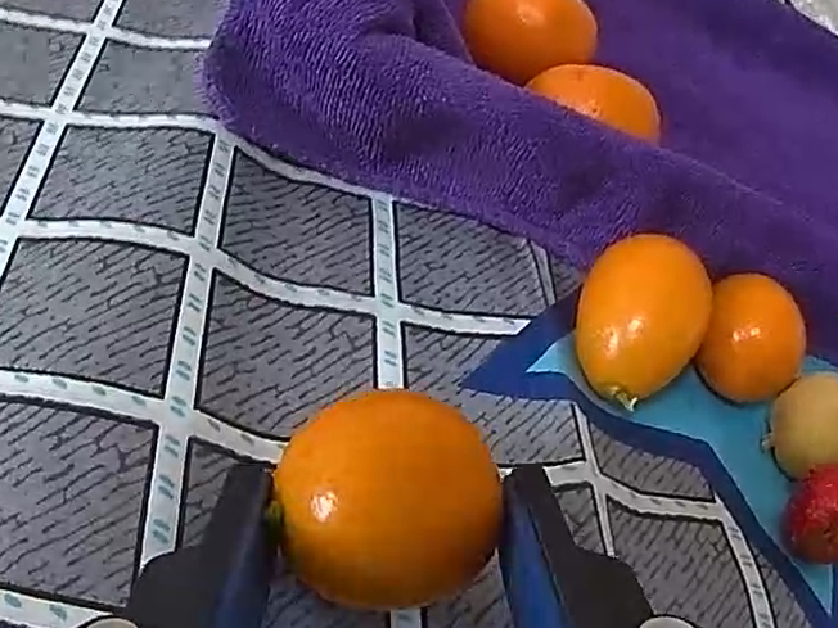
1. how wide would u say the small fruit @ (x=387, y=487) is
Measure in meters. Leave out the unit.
0.033
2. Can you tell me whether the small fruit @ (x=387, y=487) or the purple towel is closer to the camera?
small fruit
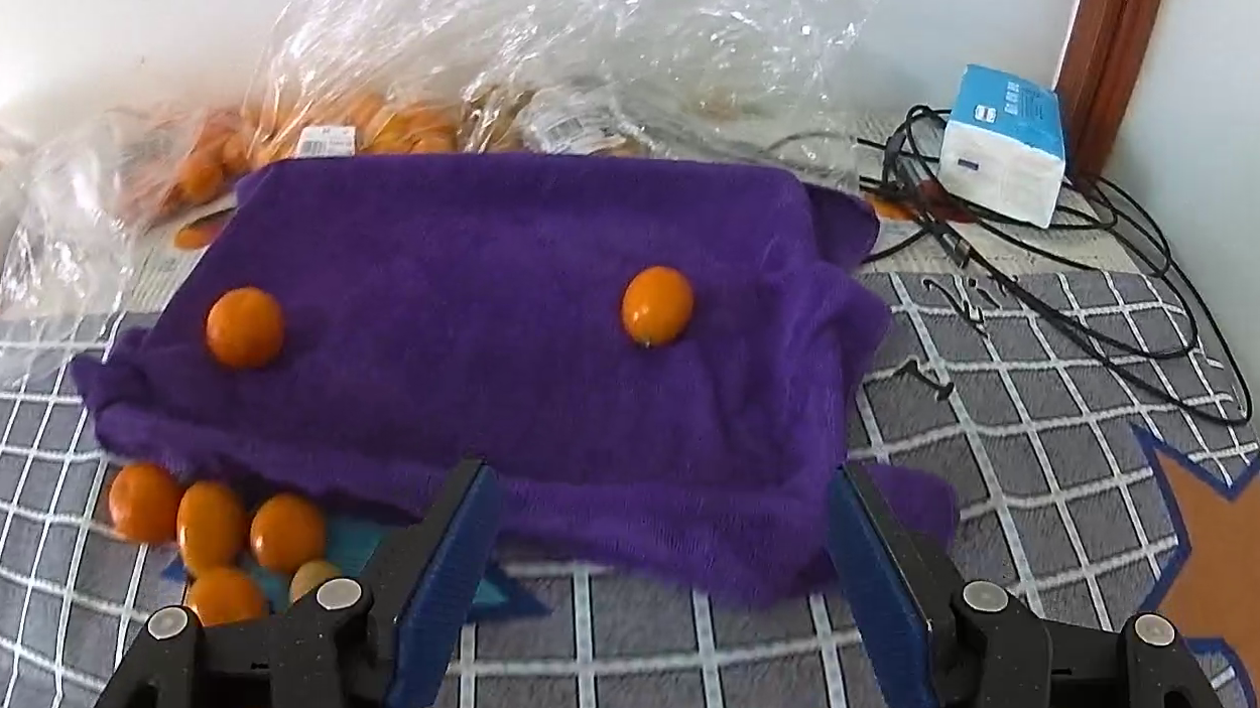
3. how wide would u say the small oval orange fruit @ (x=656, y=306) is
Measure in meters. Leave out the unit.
0.032
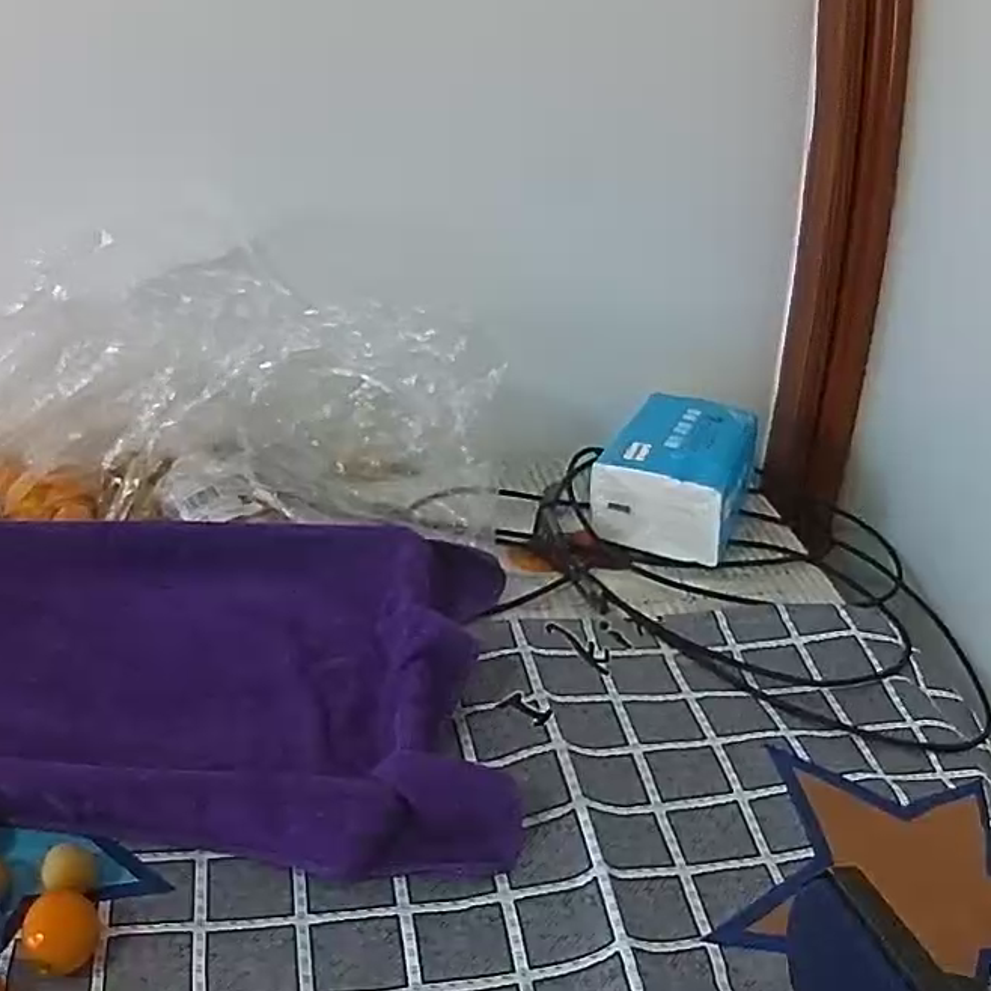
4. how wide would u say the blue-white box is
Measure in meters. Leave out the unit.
0.096
